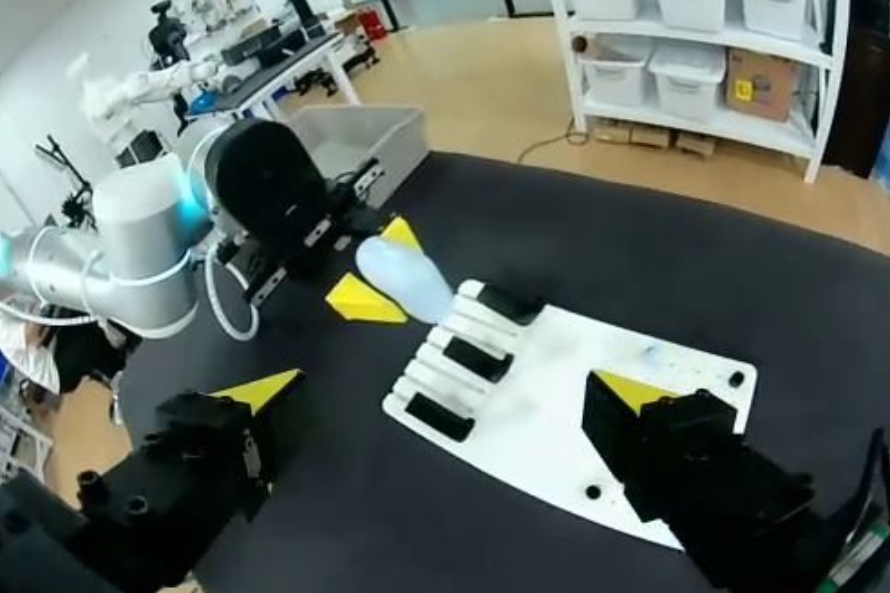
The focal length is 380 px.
[request] What would you say the width of the case at 400,279 is?
Options: 0.6 inches | 2.0 inches | 0.3 inches | 1.1 inches
[reply] 1.1 inches
[request] What's the z-distance of the case at 400,279 from the camera?
Options: 10.5 inches | 7.2 inches
[reply] 7.2 inches
[request] How long does the case at 400,279 measure from end to end?
Options: 3.4 inches | 1.3 inches | 0.8 inches | 2.1 inches
[reply] 2.1 inches
[request] What's the camera's distance to the board at 554,427?
Options: 19.0 inches | 10.6 inches
[reply] 10.6 inches
[request] How long would a straight line from the board at 554,427 to the case at 400,279 be?
Options: 4.5 inches | 7.3 inches
[reply] 7.3 inches
